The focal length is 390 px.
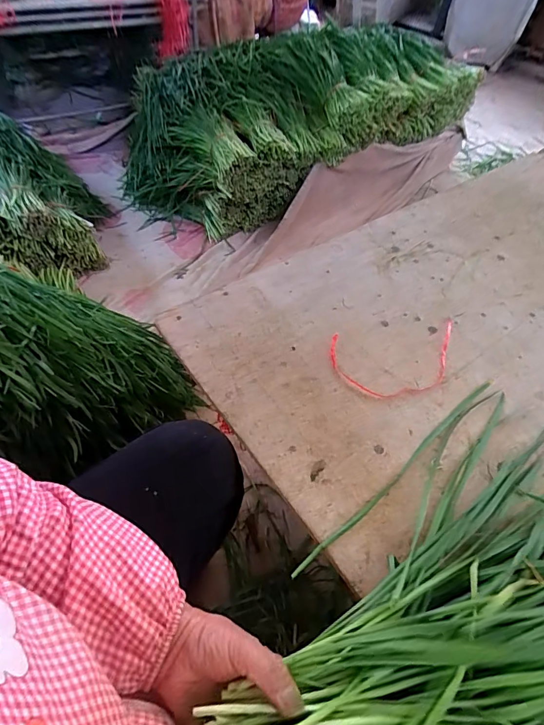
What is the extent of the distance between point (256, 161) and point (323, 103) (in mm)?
314

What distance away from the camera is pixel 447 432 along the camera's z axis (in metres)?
0.455

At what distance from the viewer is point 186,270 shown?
115.2 cm

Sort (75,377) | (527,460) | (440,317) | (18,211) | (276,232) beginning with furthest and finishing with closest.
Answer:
(276,232), (18,211), (75,377), (440,317), (527,460)

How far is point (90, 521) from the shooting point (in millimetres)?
308

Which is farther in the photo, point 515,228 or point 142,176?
point 142,176

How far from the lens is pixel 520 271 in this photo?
63.9 centimetres

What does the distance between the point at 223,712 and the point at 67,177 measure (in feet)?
4.321

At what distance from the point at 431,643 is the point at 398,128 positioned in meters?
1.374

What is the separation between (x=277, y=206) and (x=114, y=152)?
67.3 centimetres

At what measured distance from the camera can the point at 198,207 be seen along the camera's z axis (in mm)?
1211

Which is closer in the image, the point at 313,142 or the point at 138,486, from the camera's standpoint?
the point at 138,486

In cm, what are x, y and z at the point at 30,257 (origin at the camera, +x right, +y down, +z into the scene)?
(-59.1, -25.7, 94.8)

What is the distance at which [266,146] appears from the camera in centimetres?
104.2

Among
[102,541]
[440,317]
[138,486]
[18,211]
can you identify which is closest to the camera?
[102,541]

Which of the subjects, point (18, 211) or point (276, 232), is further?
point (276, 232)

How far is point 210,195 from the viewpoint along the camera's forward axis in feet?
3.754

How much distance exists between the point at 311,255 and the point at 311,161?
27.29 inches

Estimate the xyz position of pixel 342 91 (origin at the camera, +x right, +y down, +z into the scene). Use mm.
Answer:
(204, -786, 1120)

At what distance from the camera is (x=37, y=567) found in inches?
10.82

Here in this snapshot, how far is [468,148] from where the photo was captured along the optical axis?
5.565ft

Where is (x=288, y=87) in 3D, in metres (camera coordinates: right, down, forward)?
(0.052, -0.855, 1.204)

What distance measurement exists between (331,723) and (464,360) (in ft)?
1.388
